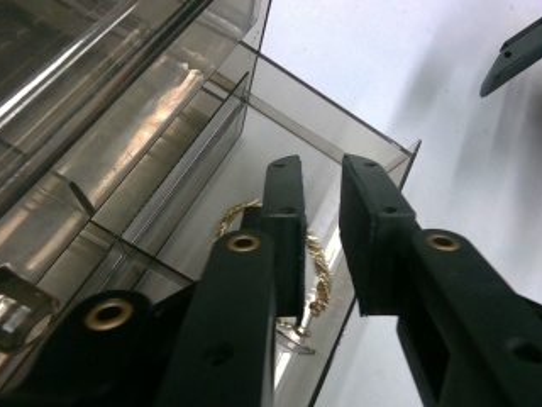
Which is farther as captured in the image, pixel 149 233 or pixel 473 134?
pixel 473 134

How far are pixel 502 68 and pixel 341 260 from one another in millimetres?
118

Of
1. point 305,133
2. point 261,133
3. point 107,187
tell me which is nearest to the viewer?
point 107,187

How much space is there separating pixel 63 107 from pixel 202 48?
0.137 ft

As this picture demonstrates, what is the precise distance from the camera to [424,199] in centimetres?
19.5

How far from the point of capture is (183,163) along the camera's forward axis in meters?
0.124

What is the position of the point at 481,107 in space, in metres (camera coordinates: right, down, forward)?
(0.136, -0.062, 0.228)

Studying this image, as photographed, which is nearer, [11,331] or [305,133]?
[11,331]

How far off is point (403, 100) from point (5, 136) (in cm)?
20.7

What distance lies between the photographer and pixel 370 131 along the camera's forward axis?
12.7cm

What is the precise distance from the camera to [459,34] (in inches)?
9.83

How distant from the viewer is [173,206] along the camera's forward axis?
0.462ft

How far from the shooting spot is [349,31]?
0.230m

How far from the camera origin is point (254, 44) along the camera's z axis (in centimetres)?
12.6

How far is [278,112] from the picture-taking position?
0.146m

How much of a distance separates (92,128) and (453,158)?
0.198m

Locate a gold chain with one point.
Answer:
(320, 277)

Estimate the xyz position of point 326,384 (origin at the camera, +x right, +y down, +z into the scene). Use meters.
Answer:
(0.023, 0.076, 0.152)
